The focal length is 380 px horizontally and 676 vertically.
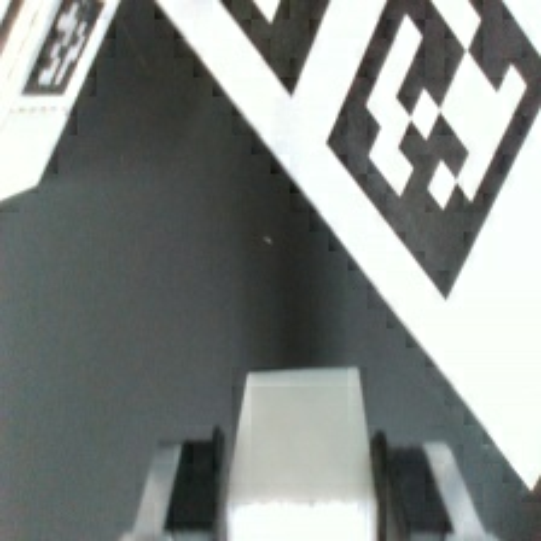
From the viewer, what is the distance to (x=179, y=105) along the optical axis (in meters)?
0.117

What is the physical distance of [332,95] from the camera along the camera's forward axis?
116 mm

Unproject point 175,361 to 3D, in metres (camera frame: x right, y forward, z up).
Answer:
(-0.033, 0.129, -0.018)

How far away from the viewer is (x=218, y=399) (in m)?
0.130

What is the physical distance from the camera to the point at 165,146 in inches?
4.69

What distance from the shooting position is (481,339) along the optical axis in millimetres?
126

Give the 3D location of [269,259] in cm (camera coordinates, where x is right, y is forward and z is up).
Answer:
(-0.2, 12.3, 0.1)

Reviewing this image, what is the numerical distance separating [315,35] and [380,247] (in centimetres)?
4.2

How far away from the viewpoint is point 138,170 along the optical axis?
0.120m

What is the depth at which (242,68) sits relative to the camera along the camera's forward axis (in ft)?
0.379

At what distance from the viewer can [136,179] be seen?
0.396ft

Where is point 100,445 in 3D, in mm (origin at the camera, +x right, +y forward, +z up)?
(-61, 133, -35)

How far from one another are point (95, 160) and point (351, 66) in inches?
3.18

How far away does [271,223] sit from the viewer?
0.122m

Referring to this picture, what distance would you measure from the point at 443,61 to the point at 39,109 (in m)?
0.115

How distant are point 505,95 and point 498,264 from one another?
30 millimetres

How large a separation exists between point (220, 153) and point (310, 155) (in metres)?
0.028

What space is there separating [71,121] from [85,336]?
0.040 m
